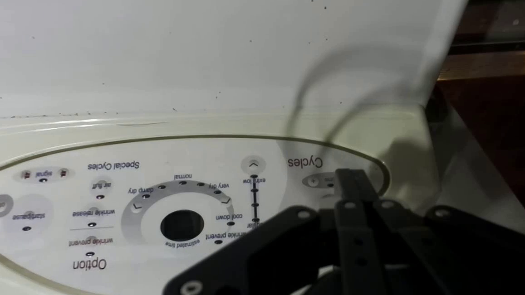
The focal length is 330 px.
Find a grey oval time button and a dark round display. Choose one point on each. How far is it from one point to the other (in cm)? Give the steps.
Grey oval time button: at (314, 180), depth ≈ 29.3 cm
Dark round display: at (182, 224), depth ≈ 27.2 cm
Difference across the image ≈ 11.4 cm
Depth difference = 29.3 - 27.2 = 2.1 cm
Total distance = √(difference across the image² + depth difference²) = √(11.4² + 2.1²) = 11.6 cm
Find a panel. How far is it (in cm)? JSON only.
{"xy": [150, 279], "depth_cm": 25.8}
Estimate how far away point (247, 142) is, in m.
0.300
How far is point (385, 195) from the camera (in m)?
0.292
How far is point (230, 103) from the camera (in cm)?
30.5
